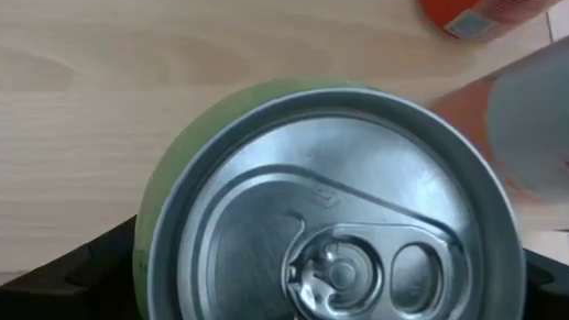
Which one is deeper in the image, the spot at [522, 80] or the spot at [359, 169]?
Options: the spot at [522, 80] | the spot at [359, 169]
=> the spot at [522, 80]
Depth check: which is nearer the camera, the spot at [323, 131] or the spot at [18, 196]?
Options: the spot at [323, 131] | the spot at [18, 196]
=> the spot at [323, 131]
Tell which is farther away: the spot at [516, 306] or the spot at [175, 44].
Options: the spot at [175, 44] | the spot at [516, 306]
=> the spot at [175, 44]
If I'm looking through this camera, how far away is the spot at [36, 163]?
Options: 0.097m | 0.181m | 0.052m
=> 0.181m
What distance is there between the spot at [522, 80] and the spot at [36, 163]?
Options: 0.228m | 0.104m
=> 0.228m
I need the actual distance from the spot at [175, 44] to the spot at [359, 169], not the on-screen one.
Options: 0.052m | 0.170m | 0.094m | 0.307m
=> 0.170m
